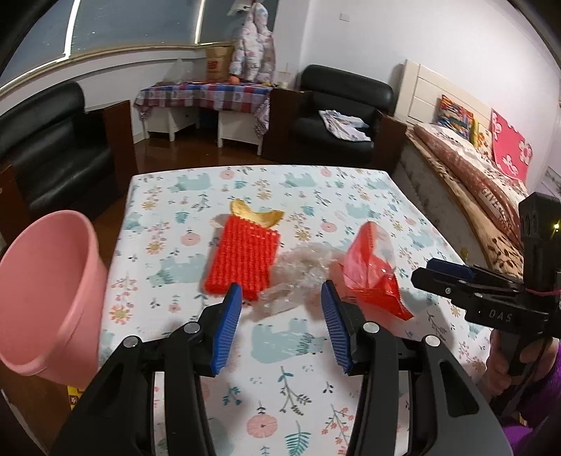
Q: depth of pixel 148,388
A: 5.2 centimeters
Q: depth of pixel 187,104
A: 139.2 centimeters
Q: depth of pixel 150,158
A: 140.5 centimeters
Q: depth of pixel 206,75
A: 148.8 centimeters
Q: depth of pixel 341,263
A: 19.2 centimeters
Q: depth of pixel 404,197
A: 39.3 centimeters
